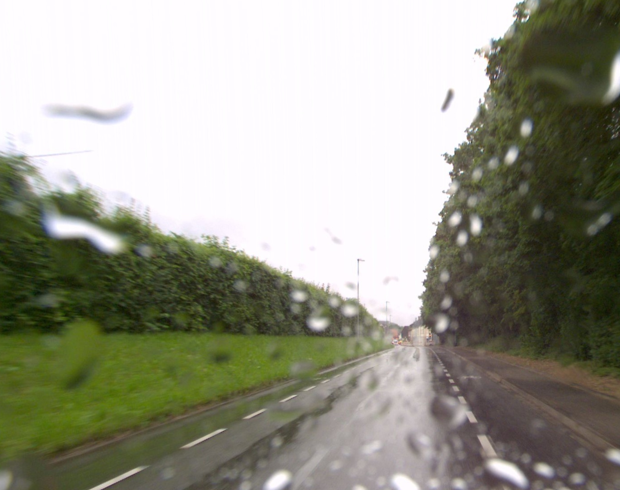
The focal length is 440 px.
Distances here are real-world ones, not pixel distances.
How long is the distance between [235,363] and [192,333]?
2842mm

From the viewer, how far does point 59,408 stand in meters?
7.49

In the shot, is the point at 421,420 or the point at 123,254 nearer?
the point at 421,420

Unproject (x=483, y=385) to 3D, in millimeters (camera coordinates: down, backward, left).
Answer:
(3751, -11022, -4759)

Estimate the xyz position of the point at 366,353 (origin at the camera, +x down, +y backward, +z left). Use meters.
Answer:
(8.47, -34.33, -4.50)

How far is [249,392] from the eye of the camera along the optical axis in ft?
39.2

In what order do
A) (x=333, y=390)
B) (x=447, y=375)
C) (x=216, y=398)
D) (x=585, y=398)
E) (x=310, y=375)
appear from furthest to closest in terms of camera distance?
(x=310, y=375) → (x=447, y=375) → (x=333, y=390) → (x=216, y=398) → (x=585, y=398)

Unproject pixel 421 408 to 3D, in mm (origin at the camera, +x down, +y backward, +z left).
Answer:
(3150, -8050, -2171)

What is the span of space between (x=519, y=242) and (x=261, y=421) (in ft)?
30.8

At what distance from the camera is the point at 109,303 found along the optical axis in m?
12.5

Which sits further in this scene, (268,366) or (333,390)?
(268,366)

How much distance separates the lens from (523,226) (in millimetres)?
11684

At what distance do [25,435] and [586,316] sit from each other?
13.2 meters

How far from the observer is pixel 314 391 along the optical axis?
1163cm

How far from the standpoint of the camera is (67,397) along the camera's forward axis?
306 inches

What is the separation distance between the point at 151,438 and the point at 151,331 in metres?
6.98

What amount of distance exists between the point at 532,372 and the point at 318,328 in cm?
2141

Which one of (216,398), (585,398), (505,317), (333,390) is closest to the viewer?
(585,398)

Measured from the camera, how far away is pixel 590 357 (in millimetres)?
11742

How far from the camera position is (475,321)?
33.1 meters

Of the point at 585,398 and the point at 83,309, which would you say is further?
the point at 83,309

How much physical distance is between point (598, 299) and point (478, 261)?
54.5 feet

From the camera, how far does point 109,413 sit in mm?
7721
